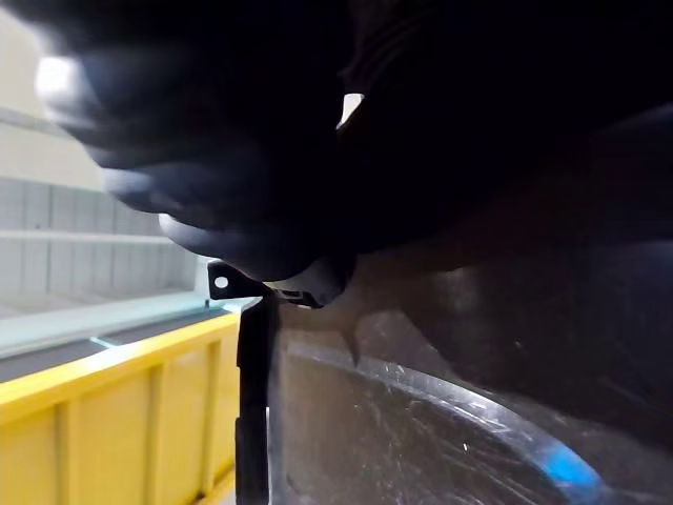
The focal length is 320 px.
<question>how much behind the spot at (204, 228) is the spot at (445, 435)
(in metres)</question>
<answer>Depth difference is 0.043 m.</answer>
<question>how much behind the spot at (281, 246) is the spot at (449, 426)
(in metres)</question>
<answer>Depth difference is 0.035 m.</answer>
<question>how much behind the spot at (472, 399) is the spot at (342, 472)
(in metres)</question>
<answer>Depth difference is 0.042 m.</answer>
